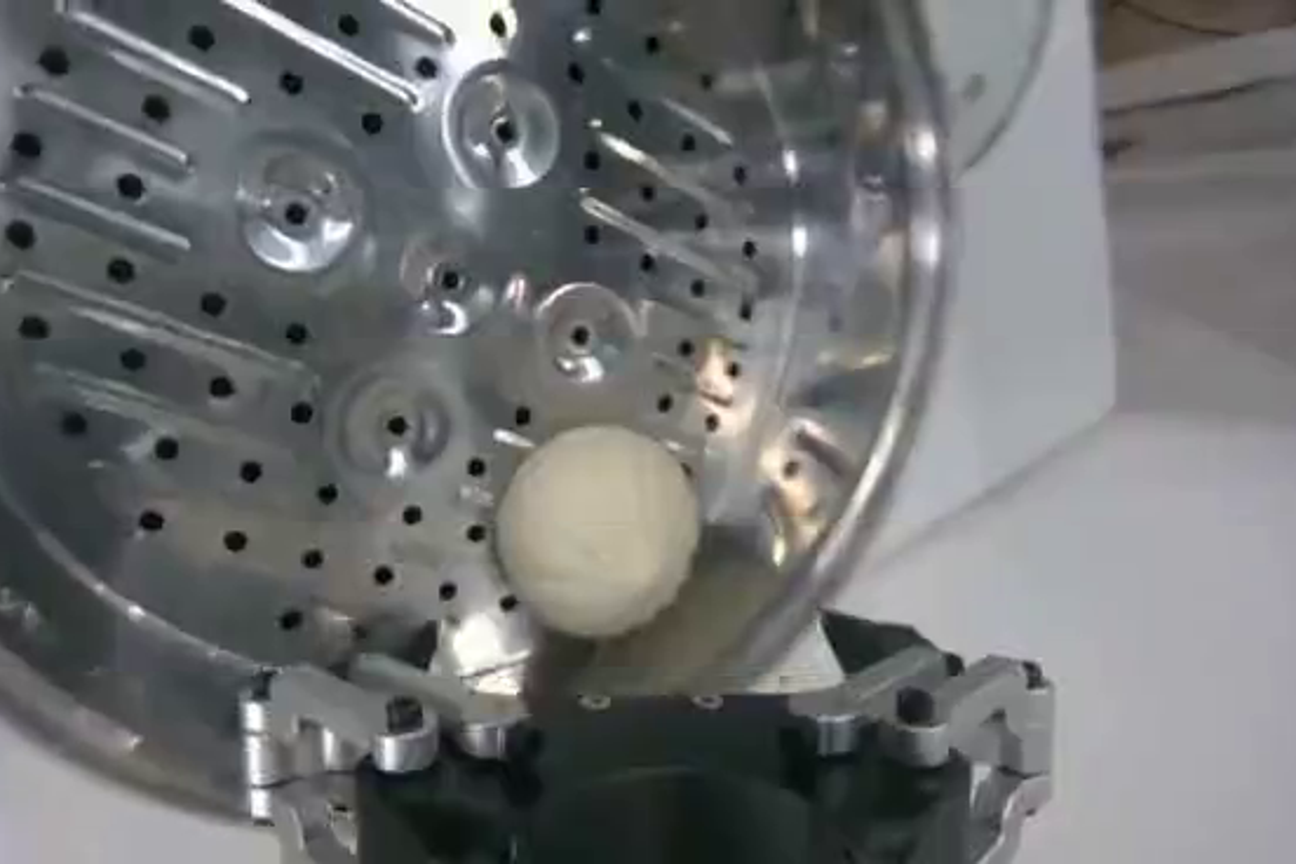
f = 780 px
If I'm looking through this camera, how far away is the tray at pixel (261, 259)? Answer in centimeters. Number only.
23.4

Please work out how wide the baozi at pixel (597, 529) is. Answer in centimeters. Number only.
7.2

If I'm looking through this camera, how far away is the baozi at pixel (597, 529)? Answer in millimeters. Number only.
265

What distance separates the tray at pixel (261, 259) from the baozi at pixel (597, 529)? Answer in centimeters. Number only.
13.5

